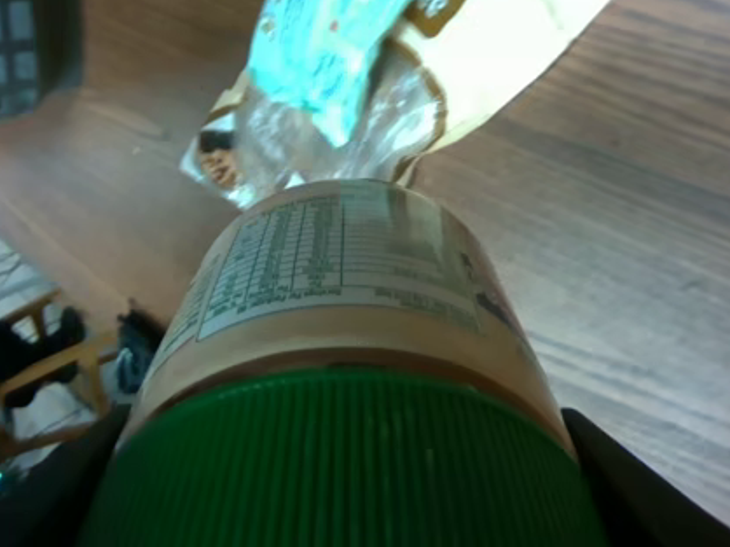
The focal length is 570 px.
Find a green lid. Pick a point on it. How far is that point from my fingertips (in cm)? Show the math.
Where the fingertips would meet: at (362, 437), depth ≈ 9.5 cm
Green lid: at (336, 456), depth ≈ 5.3 cm
Forward = object depth - fingertip depth = 5.3 - 9.5 = -4.2 cm
Right of the fingertips ≈ -0.2 cm
Down from the fingertips ≈ -1.4 cm
Total distance = √(forward² + right² + down²) = √((-4.2)² + (-0.2)² + (-1.4)²) = 4.4 cm
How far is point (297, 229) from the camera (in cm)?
8.8
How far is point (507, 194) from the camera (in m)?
0.280
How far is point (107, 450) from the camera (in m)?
0.073
